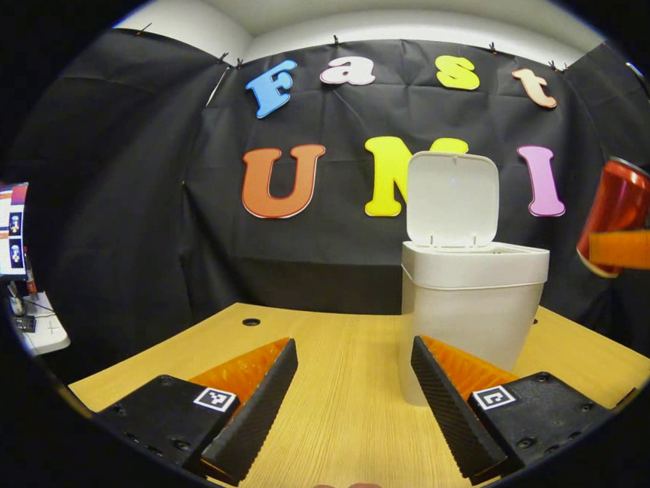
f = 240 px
1. So which is further, the white bin at [469, 319] or the table at [346, 401]?
The table.
2. I'm checking: the spot at [465, 404] further than 40 mm from the camera? Answer yes or no.
Yes.
3. What's the depth of the spot at [472, 166] in this frame? [millimeters]
337 mm.
4. Between the spot at [505, 170] and the spot at [468, 365], what's closest to the camera?
The spot at [468, 365].
5. Would you say the spot at [203, 287] or the spot at [239, 324] is farther from the camera?
The spot at [203, 287].
6. I want to know how far the spot at [402, 142] is from the camera. [millimeters]
677 mm.
7. how far is it the white bin at [469, 319] to the table at [346, 401]
[millimeters]
229 mm.
8. Between the spot at [239, 324] and the spot at [505, 170], how far is it? [millimeters]
1005 mm.
